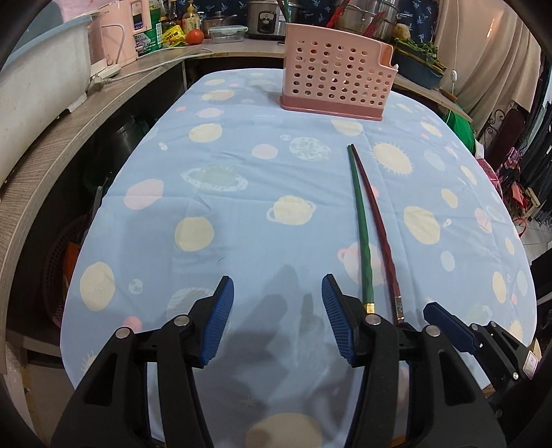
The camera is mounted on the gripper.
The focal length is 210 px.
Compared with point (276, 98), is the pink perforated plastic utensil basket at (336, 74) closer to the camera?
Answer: yes
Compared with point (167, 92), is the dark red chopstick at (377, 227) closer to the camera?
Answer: yes
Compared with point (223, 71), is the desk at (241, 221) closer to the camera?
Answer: yes
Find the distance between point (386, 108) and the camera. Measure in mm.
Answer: 360 mm
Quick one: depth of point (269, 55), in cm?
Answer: 46.7 cm
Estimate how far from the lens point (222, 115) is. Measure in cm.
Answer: 28.1 cm
